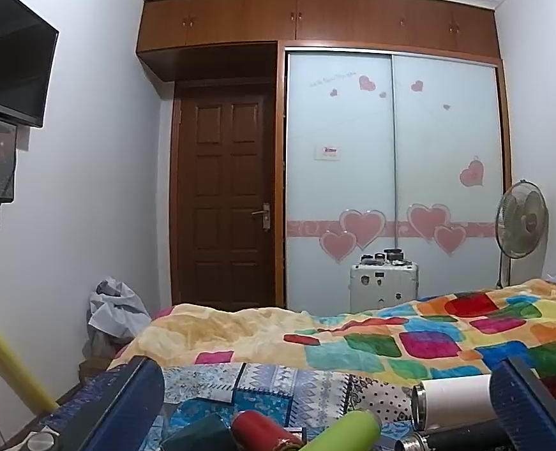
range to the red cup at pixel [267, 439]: 42.8 cm
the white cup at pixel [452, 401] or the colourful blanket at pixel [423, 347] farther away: The colourful blanket
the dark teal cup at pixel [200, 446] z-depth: 41.9 cm
